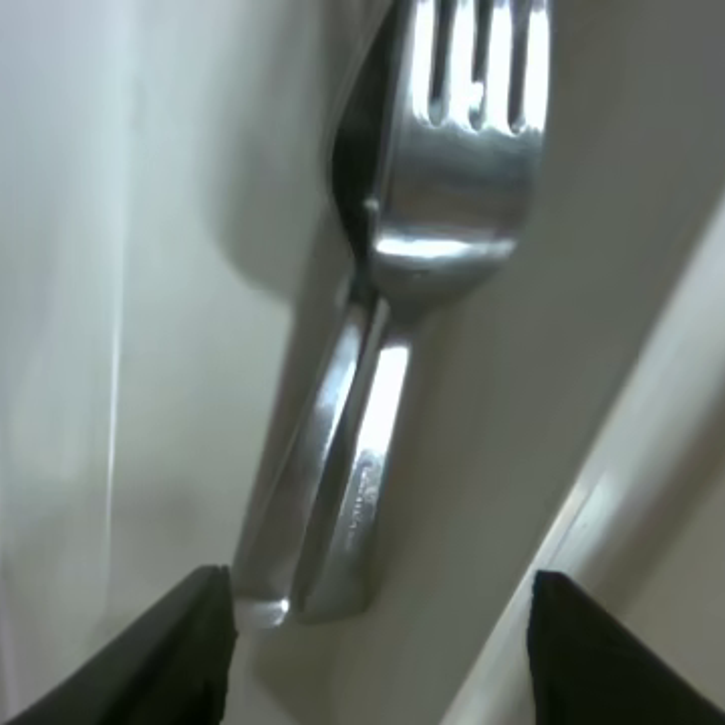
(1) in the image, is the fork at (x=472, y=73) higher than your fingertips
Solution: yes
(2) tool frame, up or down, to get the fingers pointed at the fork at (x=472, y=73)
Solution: up
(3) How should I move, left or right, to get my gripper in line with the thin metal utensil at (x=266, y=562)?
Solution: left
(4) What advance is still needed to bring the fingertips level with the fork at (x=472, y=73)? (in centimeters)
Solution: around 5.6 centimeters
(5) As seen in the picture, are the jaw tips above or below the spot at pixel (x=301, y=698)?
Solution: above
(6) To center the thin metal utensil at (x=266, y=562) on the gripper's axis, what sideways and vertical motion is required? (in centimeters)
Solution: 3.1 centimeters to the left, 5.8 centimeters down
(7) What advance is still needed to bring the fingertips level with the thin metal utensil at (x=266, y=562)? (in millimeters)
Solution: around 72 millimeters
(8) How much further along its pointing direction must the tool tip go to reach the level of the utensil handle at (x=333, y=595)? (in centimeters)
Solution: around 7.6 centimeters
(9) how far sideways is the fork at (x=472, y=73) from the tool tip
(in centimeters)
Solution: 1.7 centimeters to the right
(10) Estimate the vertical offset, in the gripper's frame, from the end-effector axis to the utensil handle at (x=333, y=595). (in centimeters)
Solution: 7.3 centimeters down
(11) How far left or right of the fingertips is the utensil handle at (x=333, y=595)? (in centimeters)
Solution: 1.3 centimeters to the left
